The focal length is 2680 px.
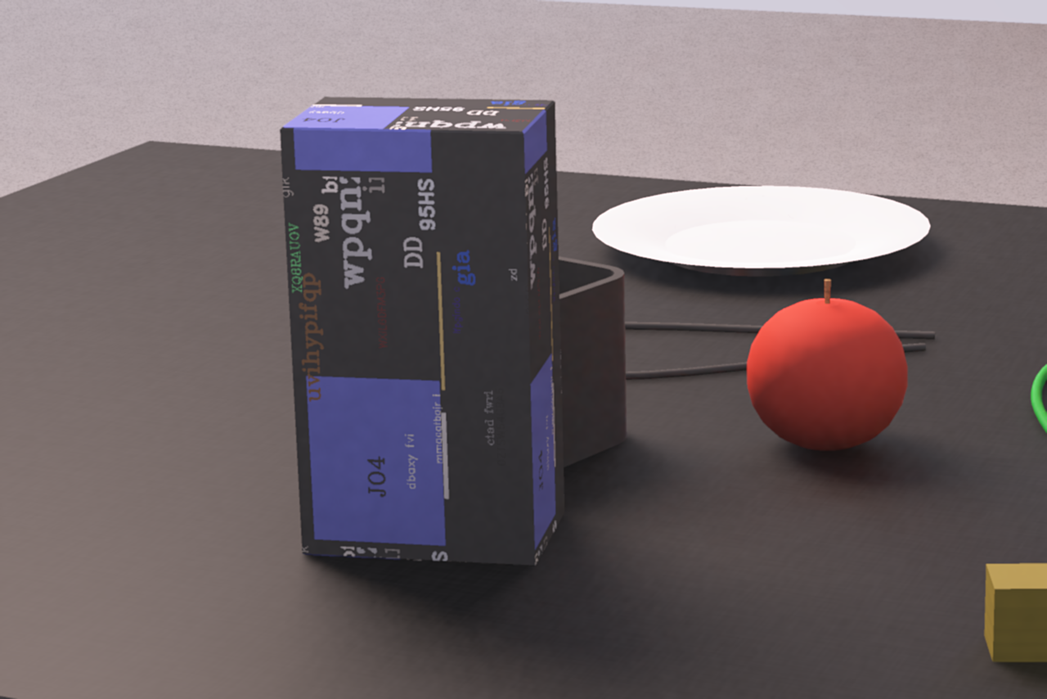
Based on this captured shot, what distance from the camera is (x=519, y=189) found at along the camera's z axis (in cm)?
98.1

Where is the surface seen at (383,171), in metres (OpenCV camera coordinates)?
(-0.052, -0.066, 0.990)

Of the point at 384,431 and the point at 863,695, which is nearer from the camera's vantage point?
the point at 863,695

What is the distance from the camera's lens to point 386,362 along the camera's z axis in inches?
39.81

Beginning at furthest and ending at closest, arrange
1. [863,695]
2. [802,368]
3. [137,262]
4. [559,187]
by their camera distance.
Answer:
[559,187] > [137,262] > [802,368] > [863,695]

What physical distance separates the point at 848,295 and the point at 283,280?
303 mm

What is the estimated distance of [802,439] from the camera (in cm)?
113.0

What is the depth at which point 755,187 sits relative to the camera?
1.56 metres

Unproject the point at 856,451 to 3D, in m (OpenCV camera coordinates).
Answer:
(0.142, 0.044, 1.144)

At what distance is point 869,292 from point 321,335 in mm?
453

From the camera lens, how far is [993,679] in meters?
0.91

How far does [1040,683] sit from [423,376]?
25.8cm

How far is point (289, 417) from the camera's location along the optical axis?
3.967ft

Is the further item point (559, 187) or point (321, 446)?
point (559, 187)

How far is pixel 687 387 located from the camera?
4.059 feet

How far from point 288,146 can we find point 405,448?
0.406 ft

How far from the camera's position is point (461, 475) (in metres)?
1.02
